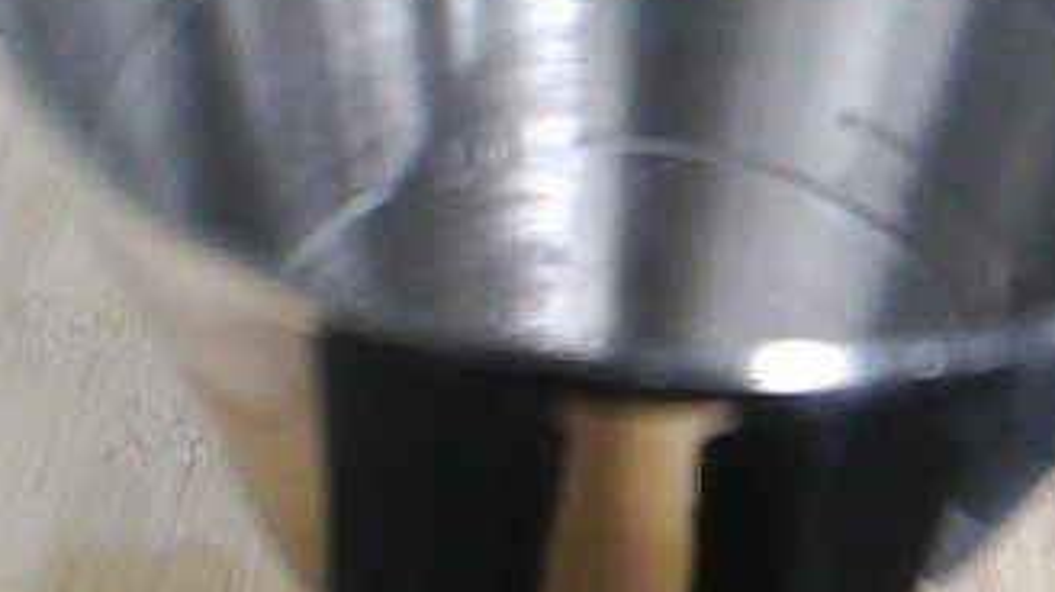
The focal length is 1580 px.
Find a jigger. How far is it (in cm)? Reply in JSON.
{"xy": [648, 143], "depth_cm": 12.1}
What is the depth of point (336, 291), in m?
0.11
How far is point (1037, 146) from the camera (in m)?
0.10
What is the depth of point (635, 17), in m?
0.12
